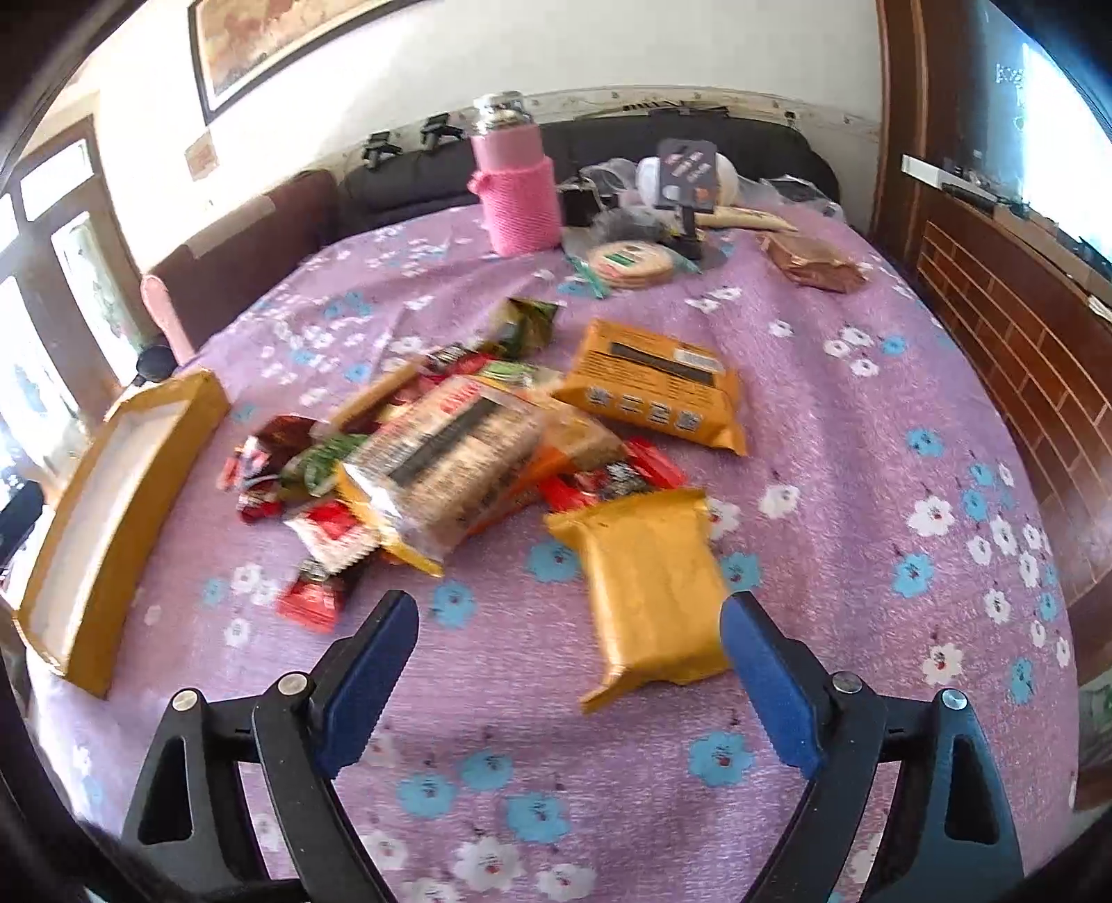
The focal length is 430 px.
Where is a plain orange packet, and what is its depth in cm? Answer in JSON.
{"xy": [647, 591], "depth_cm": 13.7}
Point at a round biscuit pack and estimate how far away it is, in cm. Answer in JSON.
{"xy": [630, 261], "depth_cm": 33.8}
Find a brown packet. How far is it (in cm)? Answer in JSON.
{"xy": [814, 261], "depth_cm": 28.9}
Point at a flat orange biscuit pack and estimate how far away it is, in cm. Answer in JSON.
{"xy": [654, 383], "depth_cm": 20.4}
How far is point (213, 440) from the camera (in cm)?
28.6
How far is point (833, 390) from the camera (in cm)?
21.7
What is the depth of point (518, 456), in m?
0.177
